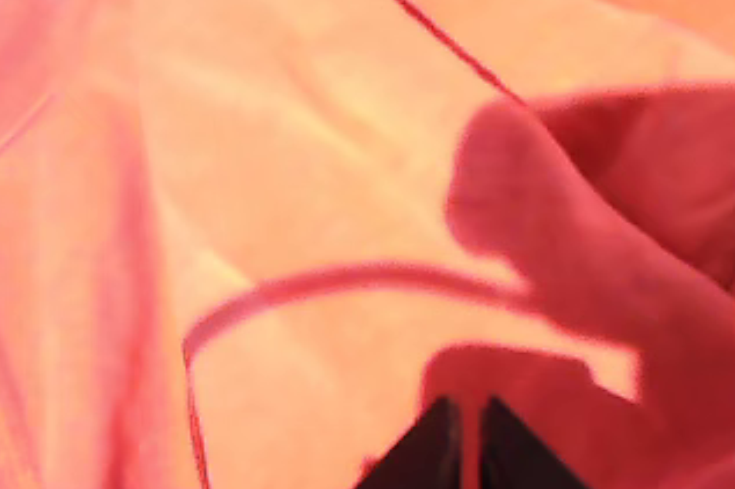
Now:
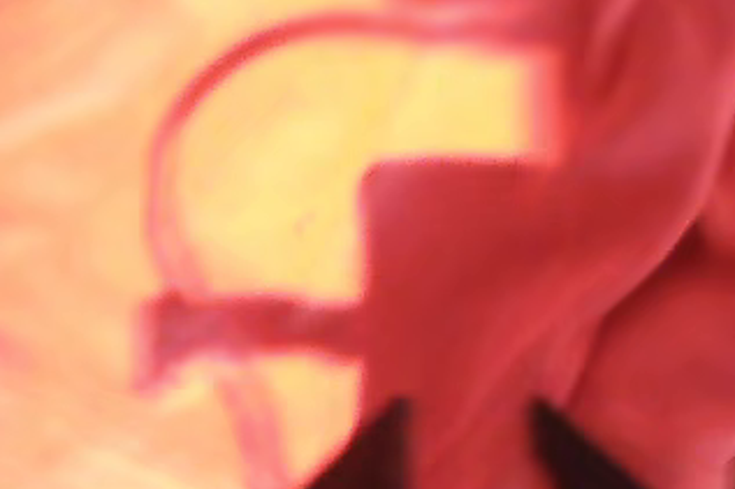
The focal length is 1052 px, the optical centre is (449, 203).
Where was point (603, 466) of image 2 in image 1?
on the gripper
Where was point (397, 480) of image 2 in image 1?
on the gripper
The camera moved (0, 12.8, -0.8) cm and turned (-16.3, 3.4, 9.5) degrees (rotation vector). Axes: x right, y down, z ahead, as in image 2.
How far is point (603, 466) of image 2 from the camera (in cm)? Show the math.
Same point in image 1: it moves with the camera, so can't triangulate
Estimated depth ≈ 10.9 cm
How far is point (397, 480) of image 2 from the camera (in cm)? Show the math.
Same point in image 1: it moves with the camera, so can't triangulate
Estimated depth ≈ 11.1 cm
